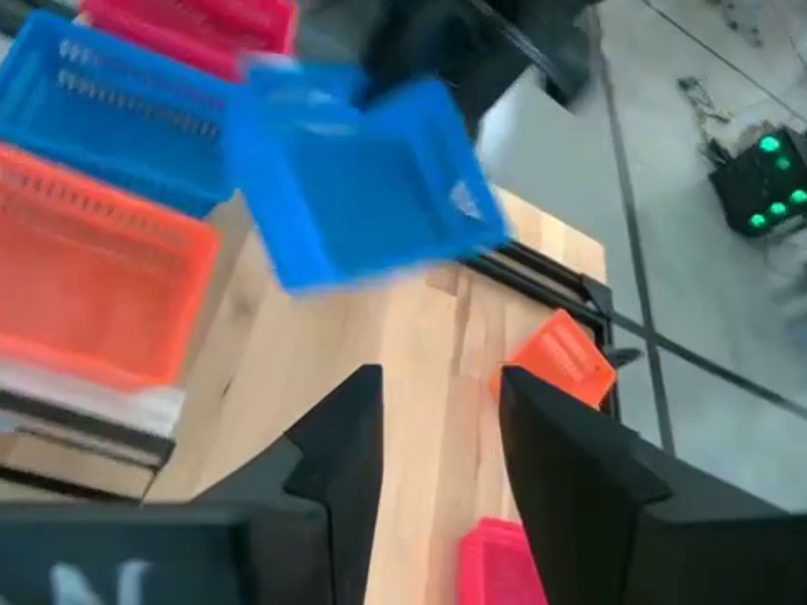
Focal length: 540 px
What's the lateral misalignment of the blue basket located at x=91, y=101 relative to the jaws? left 225 mm
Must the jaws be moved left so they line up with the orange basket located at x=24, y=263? yes
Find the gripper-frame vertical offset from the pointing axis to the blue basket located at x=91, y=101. up 54 mm
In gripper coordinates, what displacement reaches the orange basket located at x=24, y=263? left 233 mm, down 39 mm, forward 221 mm
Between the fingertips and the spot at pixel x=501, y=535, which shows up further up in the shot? the fingertips
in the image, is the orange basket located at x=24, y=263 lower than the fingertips no
